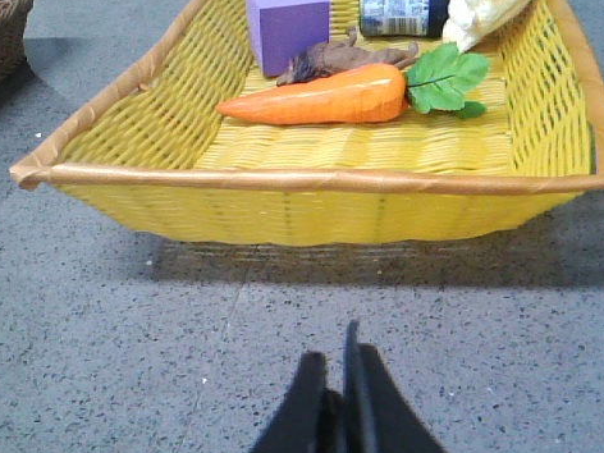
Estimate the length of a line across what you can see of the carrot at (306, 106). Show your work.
Actual size ≈ 12.3 cm
Opposite edges: (242, 119), (406, 86)
Size in the image = sqrt((406 - 242)^2 + (119 - 86)^2) = 167 px
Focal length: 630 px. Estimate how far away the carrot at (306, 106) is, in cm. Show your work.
Depth = focal length * actual size / size in the image = 630 * 12.3 / 167 = 46.4 cm
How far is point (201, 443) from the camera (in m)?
0.27
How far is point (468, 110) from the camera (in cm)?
45.4
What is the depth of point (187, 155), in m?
0.43
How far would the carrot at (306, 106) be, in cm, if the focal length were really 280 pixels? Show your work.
Depth = focal length * actual size / size in the image = 280 * 12.3 / 167 = 20.6 cm
